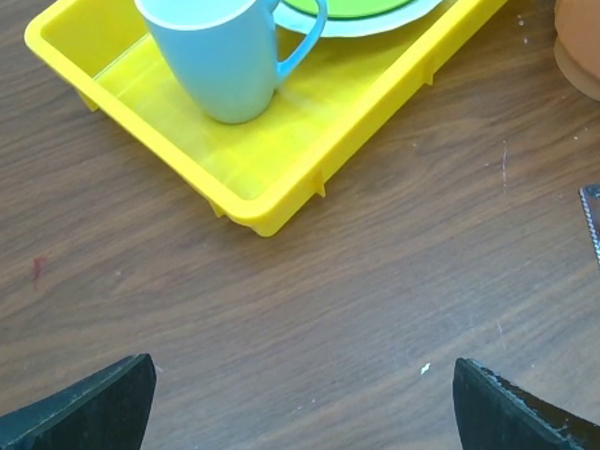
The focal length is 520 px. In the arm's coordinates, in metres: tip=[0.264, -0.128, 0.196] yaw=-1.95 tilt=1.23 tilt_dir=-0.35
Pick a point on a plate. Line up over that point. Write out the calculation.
Plate: at (292, 20)
Going straight down, the gripper lands at: (341, 436)
Gap right in the picture ≈ -0.030 m
Gap up in the picture ≈ 0.296 m
Picture right, in the arm's axes = (cos(yaw), sin(yaw)) = (cos(-1.95), sin(-1.95)) = (-0.370, -0.929)
Picture up, in the arm's axes = (-sin(yaw), cos(yaw)) = (0.929, -0.370)
Move = gap right × picture right + gap up × picture up = -0.030 × (-0.370, -0.929) + 0.296 × (0.929, -0.370) = (0.286, -0.082) m
Goal = tip + move = (0.264, -0.128) + (0.286, -0.082) = (0.550, -0.210) m
Length of the move = √(0.286² + (-0.082)²) = 0.298 m
Lined up before the move (within 0.02 m)? 0.298 ≥ 0.02, so no
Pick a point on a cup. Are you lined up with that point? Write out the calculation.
Cup: at (207, 11)
Going straight down, the gripper lands at: (341, 436)
Gap right in the picture ≈ -0.079 m
Gap up in the picture ≈ 0.261 m
Picture right, in the arm's axes = (cos(yaw), sin(yaw)) = (cos(-1.95), sin(-1.95)) = (-0.370, -0.929)
Picture up, in the arm's axes = (-sin(yaw), cos(yaw)) = (0.929, -0.370)
Move = gap right × picture right + gap up × picture up = -0.079 × (-0.370, -0.929) + 0.261 × (0.929, -0.370) = (0.272, -0.023) m
Goal = tip + move = (0.264, -0.128) + (0.272, -0.023) = (0.536, -0.151) m
Length of the move = √(0.272² + (-0.023)²) = 0.273 m
Lined up (within 0.02 m)? 0.273 ≥ 0.02, so no
